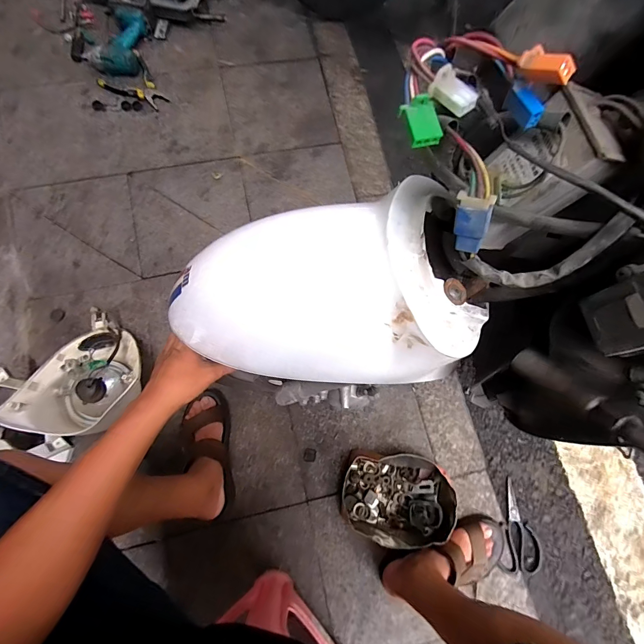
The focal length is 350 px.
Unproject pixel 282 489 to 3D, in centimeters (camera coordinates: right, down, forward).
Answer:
(-8.7, 36.4, 75.0)

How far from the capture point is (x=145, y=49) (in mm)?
986

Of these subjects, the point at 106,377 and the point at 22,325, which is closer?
the point at 106,377

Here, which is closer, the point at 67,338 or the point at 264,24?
the point at 67,338

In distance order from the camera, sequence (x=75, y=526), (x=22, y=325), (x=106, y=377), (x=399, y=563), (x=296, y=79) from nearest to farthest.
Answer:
(x=75, y=526)
(x=399, y=563)
(x=106, y=377)
(x=22, y=325)
(x=296, y=79)

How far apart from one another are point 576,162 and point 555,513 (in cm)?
83.5

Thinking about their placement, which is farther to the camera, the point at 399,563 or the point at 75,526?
the point at 399,563

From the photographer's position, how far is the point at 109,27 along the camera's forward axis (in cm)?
102.0

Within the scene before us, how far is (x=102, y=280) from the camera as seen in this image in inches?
33.95

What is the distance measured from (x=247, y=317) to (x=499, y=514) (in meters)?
0.733

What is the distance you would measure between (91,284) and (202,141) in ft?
1.589

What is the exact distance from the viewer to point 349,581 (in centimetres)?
70.4

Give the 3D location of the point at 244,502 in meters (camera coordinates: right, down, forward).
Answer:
(-0.164, 0.385, 0.734)

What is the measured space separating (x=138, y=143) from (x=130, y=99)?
136 millimetres

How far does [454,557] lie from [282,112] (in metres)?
1.150

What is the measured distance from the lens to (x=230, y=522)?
0.718m

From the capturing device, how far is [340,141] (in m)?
0.977

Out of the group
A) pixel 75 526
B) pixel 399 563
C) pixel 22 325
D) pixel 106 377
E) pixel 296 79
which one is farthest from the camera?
pixel 296 79

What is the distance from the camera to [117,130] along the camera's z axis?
943mm

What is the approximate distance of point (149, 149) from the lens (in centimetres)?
93.5

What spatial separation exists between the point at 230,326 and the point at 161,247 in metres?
0.611

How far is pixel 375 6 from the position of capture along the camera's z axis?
1008mm

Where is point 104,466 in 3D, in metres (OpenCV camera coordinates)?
(-0.216, 0.143, 0.342)
